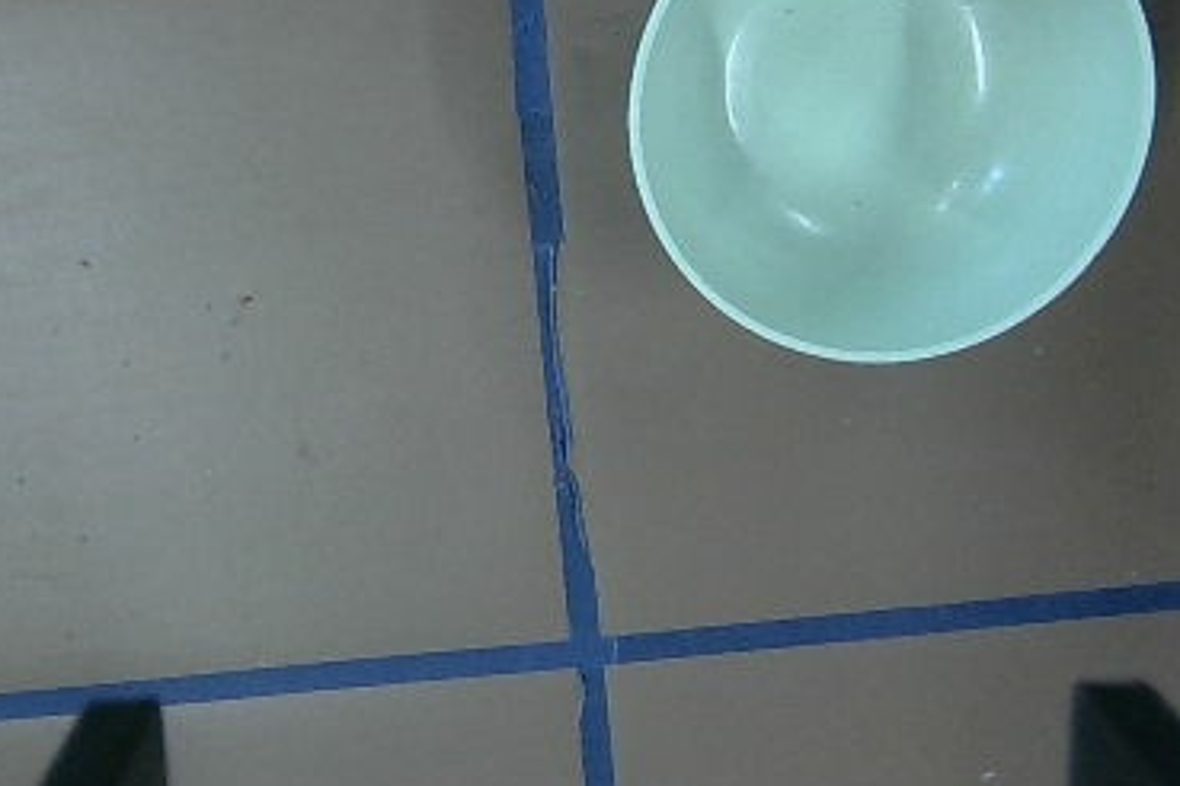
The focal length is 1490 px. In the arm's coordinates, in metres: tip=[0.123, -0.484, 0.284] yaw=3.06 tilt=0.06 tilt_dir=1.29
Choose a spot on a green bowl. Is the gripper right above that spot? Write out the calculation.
Green bowl: pixel (893, 94)
Spot straight below the gripper: (551, 216)
Error right in the image ≈ 0.101 m
Error up in the image ≈ 0.035 m
Image right, in the arm's axes = (cos(yaw), sin(yaw)) = (cos(3.06), sin(3.06)) = (-0.997, 0.082)
Image up, in the arm's axes = (-sin(yaw), cos(yaw)) = (-0.082, -0.997)
Move = error right × image right + error up × image up = 0.101 × (-0.997, 0.082) + 0.035 × (-0.082, -0.997) = (-0.104, -0.027) m
Target = tip + move = (0.123, -0.484) + (-0.104, -0.027) = (0.019, -0.511) m
Length of the move = √((-0.104)² + (-0.027)²) = 0.107 m
Lined up (within 0.02 m)? 0.107 ≥ 0.02, so no
